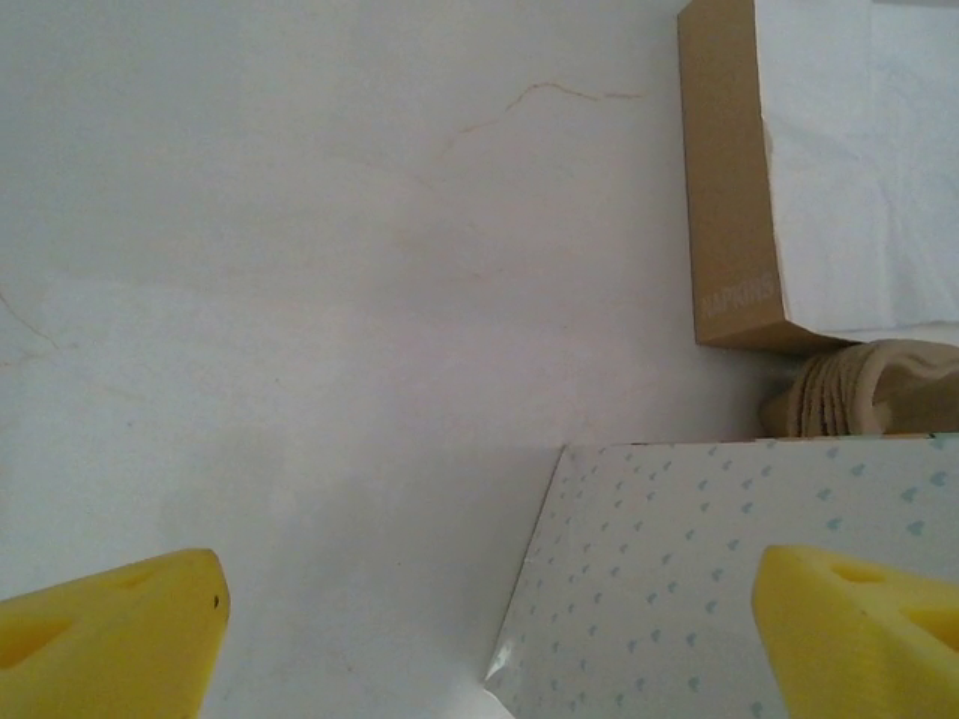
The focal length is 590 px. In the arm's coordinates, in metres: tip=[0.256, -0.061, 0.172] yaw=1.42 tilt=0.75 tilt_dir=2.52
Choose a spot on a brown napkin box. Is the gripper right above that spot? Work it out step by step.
Brown napkin box: at (742, 165)
Where the gripper would land: (338, 520)
Error right in the image ~ 0.186 m
Error up in the image ~ 0.167 m
Image right, in the arm's axes = (cos(yaw), sin(yaw)) = (cos(1.42), sin(1.42)) = (0.150, 0.989)
Image up, in the arm's axes = (-sin(yaw), cos(yaw)) = (-0.989, 0.150)
Move = error right * image right + error up * image up = 0.186 * (0.150, 0.989) + 0.167 * (-0.989, 0.150) = (-0.137, 0.209) m
Target = tip + move = (0.256, -0.061) + (-0.137, 0.209) = (0.119, 0.148) m
Length of the move = sqrt((-0.137)**2 + 0.209**2) = 0.250 m
Lined up (within 0.02 m)? 0.250 >= 0.02, so no
